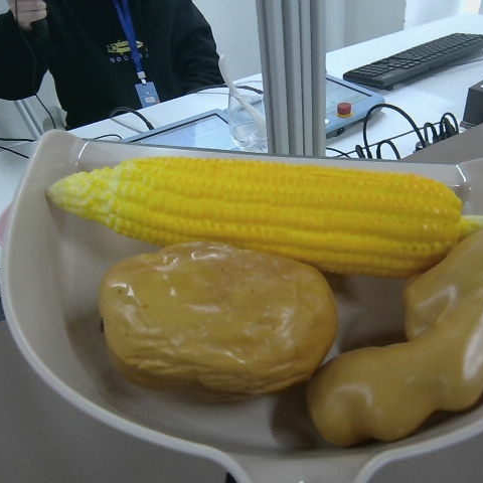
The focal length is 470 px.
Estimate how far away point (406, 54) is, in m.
1.226
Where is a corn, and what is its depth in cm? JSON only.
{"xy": [343, 220], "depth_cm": 17.6}
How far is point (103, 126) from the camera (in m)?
1.066
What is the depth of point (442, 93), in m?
1.065
